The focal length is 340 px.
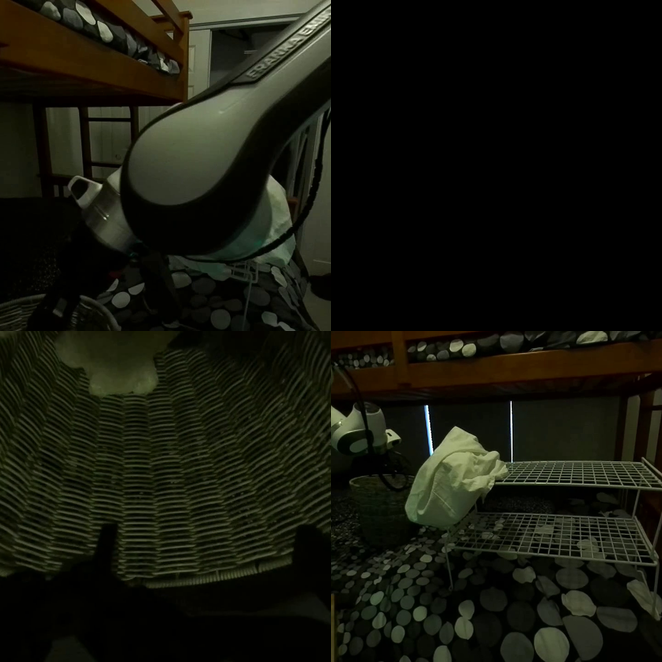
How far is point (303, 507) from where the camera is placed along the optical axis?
0.264 m

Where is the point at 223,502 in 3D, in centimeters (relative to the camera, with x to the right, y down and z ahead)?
(5.2, 0.6, 31.0)

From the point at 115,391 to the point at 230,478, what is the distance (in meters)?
0.151

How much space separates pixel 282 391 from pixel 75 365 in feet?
0.635

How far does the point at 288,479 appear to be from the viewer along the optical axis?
0.913 feet

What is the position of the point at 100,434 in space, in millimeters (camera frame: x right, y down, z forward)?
(-66, -63, 338)

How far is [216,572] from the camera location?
29.0cm

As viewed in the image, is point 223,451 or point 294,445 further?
point 223,451

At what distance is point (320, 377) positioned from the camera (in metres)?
0.258

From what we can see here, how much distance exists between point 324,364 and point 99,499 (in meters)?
0.211

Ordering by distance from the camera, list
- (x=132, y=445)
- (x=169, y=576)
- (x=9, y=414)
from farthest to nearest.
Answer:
(x=132, y=445) > (x=169, y=576) > (x=9, y=414)

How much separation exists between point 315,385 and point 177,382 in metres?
0.148

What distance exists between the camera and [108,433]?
1.123 ft

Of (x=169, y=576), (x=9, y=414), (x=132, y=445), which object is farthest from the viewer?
(x=132, y=445)

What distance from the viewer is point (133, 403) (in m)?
0.363

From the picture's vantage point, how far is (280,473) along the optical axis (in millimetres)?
285

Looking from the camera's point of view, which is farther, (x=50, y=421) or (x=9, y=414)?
(x=50, y=421)

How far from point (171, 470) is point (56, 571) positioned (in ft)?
0.476

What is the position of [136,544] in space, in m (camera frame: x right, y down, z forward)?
(-0.027, 0.044, 0.309)

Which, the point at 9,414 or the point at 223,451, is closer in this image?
the point at 9,414

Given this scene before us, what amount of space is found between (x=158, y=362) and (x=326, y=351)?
0.585ft

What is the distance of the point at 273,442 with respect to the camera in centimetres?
29.4

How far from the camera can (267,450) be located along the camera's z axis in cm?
29.8
